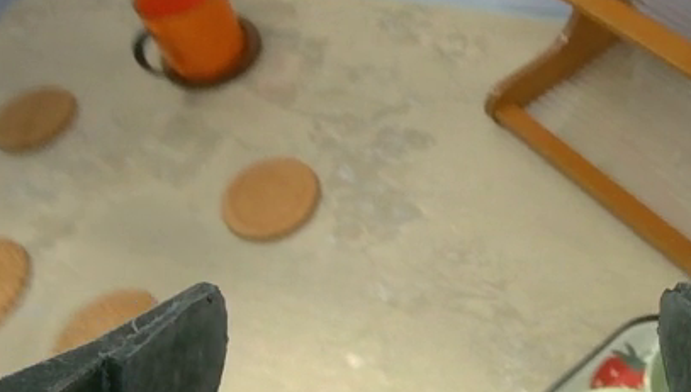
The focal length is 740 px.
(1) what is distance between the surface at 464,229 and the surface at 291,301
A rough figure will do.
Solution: Roughly 0.16 meters
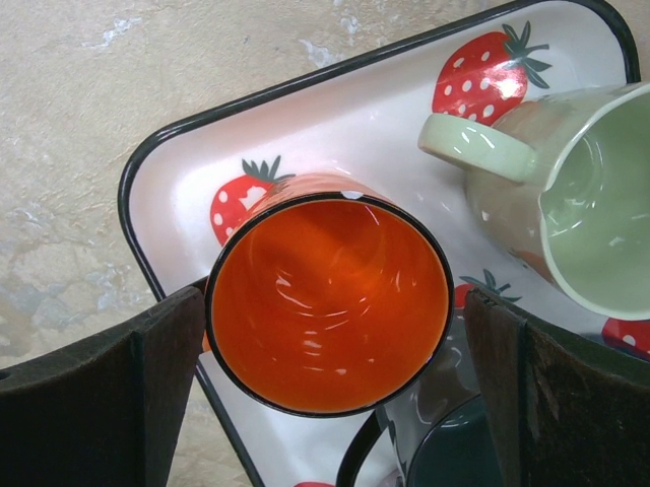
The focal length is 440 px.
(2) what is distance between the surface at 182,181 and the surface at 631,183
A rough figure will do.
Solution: Roughly 0.22 meters
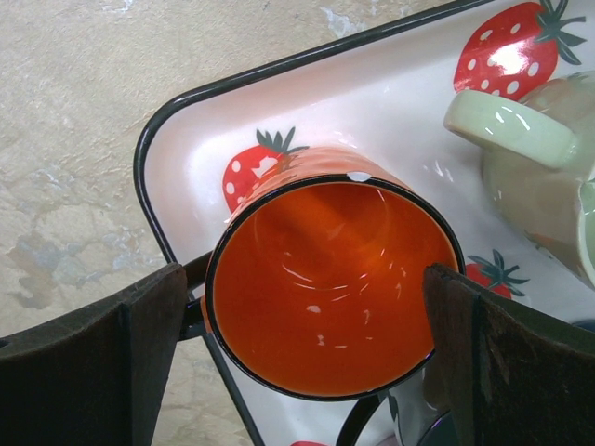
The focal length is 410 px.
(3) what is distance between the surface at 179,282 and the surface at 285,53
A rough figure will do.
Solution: Roughly 0.12 meters
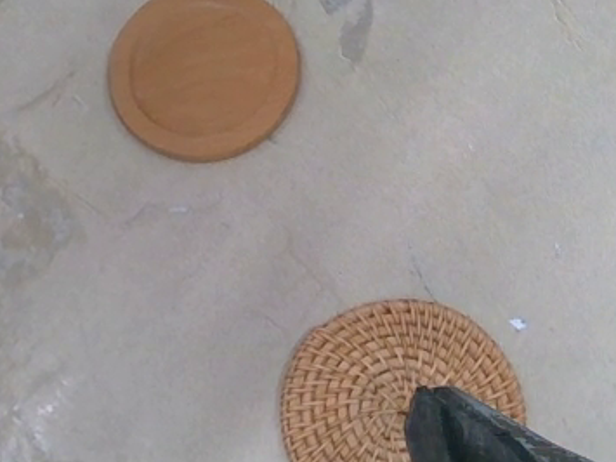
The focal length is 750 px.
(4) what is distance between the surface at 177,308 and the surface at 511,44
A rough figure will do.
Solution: Roughly 0.20 meters
